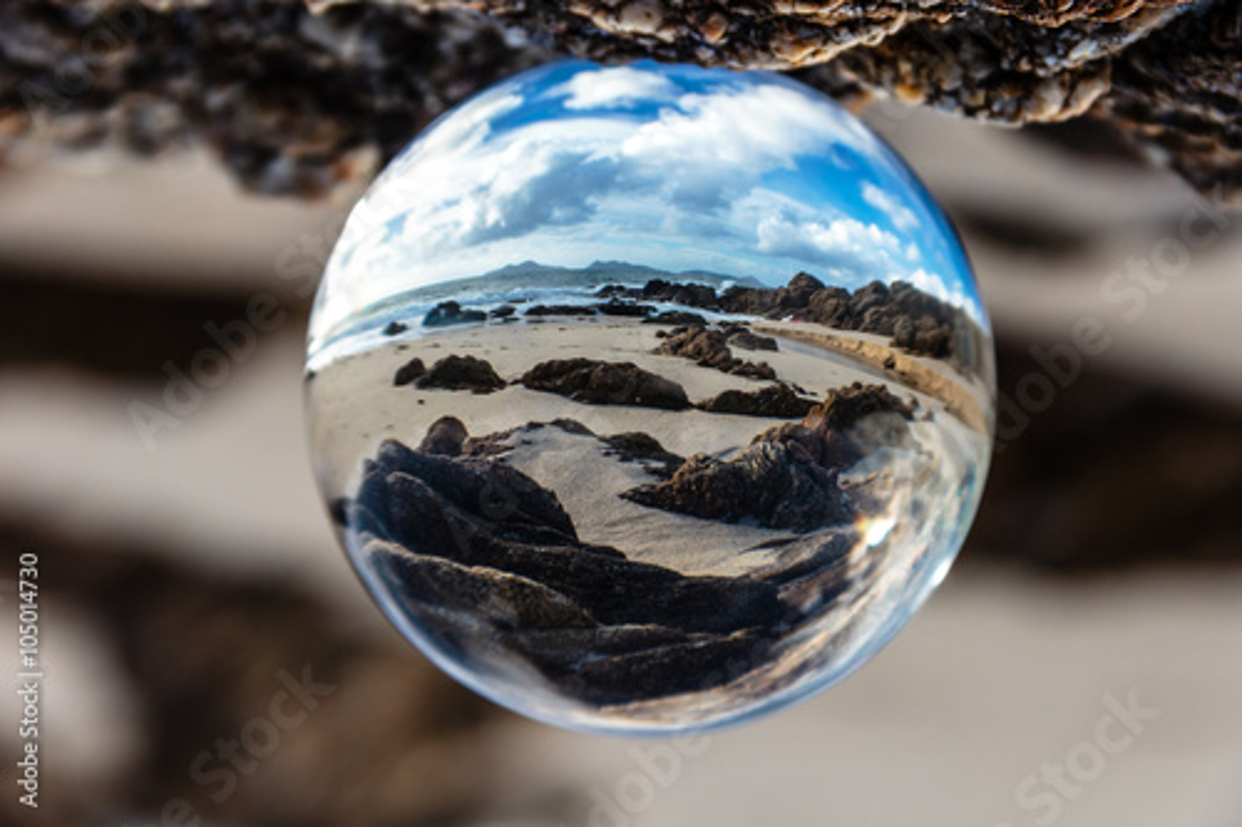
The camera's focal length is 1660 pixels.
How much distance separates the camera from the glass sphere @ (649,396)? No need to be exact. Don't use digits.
One hundred eighty-five millimetres
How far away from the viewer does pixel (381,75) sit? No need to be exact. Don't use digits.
Two hundred sixty millimetres
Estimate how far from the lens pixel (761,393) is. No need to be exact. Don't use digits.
One hundred eighty-six millimetres
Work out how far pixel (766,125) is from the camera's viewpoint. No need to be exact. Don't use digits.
Two hundred millimetres
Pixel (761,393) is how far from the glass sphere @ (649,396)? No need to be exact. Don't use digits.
Thirteen millimetres
